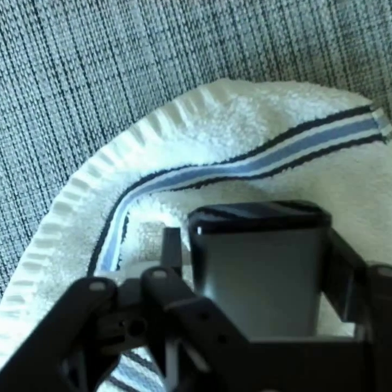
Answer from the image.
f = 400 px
**Figure out whether the black remote near (261, 283) or the point at (233, 25) is nearer the camera.
A. the black remote near (261, 283)
B. the point at (233, 25)**
A

**Tell me the distance between the camera and the point at (229, 133).
A. 96 millimetres
B. 166 millimetres
C. 56 millimetres**
B

**Can you tell how far the point at (100, 274) is from the camera?
A. 576 millimetres
B. 319 millimetres
C. 177 millimetres**
C

**Say the depth of the point at (197, 107).
A. 164 millimetres
B. 98 millimetres**
A

**What is the distance between the camera and the point at (310, 340)?
A. 98 millimetres
B. 59 millimetres**
A

**How far is the black remote near (261, 283) to the point at (233, 25)?
A. 119 millimetres
B. 181 millimetres**
A

**how far apart the point at (197, 107) and the point at (310, 340)
A. 51 millimetres
B. 101 millimetres**
B

